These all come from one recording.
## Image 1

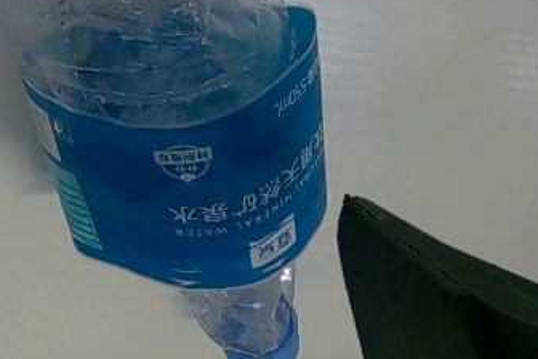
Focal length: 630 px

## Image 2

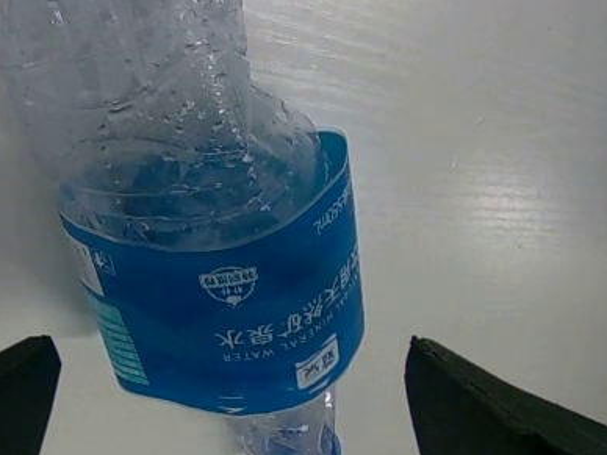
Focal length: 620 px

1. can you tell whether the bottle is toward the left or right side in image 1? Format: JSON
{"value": "left"}
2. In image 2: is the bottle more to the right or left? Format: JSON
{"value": "left"}
